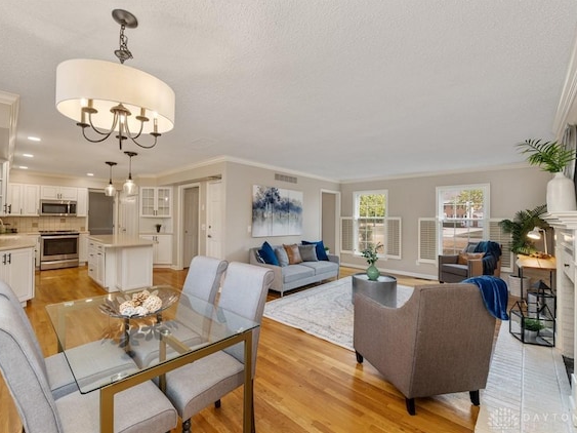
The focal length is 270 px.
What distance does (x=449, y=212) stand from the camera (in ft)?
19.9

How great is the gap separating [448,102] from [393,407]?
8.68ft

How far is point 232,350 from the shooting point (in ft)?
5.78

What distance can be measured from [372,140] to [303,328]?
268 centimetres

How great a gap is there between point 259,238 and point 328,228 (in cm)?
309

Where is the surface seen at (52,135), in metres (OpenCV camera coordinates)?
(-3.19, -1.09, 3.52)

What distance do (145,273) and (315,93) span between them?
4.25 meters

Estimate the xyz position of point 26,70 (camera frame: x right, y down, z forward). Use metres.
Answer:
(-1.99, -1.11, 1.96)

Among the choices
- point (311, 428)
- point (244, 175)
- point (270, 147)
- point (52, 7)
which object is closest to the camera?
point (52, 7)

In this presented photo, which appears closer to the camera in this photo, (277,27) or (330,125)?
(277,27)

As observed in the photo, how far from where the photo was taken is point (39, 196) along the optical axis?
6.20m

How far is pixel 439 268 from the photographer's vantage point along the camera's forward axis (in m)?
5.40

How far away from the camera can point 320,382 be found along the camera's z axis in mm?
2286

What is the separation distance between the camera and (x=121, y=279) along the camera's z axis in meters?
4.54

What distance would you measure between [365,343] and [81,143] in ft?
14.9

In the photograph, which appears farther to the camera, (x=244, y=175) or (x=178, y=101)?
(x=244, y=175)

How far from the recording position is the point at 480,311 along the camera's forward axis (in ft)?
6.24

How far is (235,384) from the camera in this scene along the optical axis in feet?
5.15

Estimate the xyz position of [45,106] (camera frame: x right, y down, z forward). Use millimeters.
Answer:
(-2418, -1096, 2581)

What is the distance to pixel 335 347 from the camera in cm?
291

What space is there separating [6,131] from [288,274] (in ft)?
12.7

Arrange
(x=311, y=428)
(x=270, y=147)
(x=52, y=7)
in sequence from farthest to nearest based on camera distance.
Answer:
(x=270, y=147), (x=311, y=428), (x=52, y=7)

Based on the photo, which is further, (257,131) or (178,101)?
(257,131)
